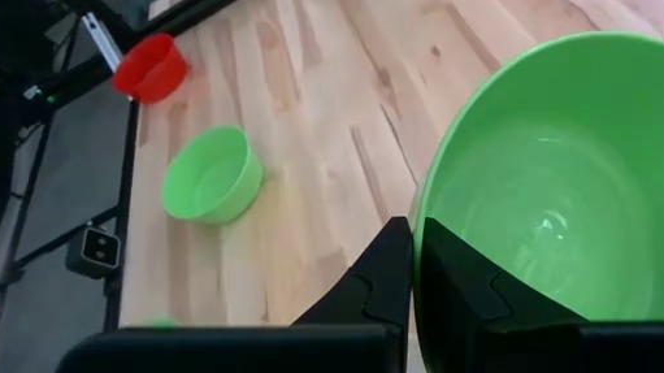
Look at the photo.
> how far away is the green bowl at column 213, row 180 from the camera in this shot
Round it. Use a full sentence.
The camera sees the green bowl at column 213, row 180 at a depth of 52 cm.
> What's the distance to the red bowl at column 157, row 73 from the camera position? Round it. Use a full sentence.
The camera depth at the red bowl at column 157, row 73 is 63 cm.
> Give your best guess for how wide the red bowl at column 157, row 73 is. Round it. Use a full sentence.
To grasp the red bowl at column 157, row 73, the gripper must open about 10 cm.
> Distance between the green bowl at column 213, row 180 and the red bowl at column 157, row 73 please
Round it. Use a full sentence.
The segment joining the green bowl at column 213, row 180 and the red bowl at column 157, row 73 has a length of 24 cm.
